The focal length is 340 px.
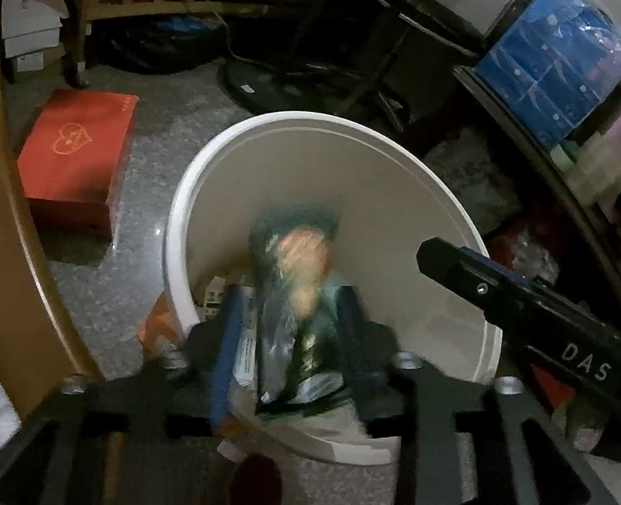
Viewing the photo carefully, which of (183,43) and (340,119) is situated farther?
(183,43)

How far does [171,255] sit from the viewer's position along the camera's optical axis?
165 millimetres

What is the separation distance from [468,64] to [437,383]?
95.0cm

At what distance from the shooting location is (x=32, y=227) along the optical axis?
0.142m

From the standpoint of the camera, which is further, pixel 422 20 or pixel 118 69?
pixel 118 69

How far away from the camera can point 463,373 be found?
23.9 cm

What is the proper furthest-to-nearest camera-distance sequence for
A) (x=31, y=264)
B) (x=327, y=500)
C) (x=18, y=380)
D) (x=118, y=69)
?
(x=118, y=69) > (x=327, y=500) > (x=31, y=264) > (x=18, y=380)

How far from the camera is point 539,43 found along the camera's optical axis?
21.62 inches

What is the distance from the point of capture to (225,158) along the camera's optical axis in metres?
0.224

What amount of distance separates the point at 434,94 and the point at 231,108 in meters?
0.727

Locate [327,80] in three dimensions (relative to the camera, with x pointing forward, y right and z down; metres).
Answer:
(1.140, 0.070, -0.620)

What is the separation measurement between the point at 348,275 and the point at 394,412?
35.6 cm

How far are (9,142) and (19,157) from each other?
1.564 feet

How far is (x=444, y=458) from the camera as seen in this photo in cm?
5.2

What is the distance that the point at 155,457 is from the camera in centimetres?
5.0

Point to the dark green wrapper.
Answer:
(299, 291)

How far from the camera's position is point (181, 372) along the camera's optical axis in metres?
0.075

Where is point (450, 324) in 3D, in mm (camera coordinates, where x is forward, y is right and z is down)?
(294, 128, 68)
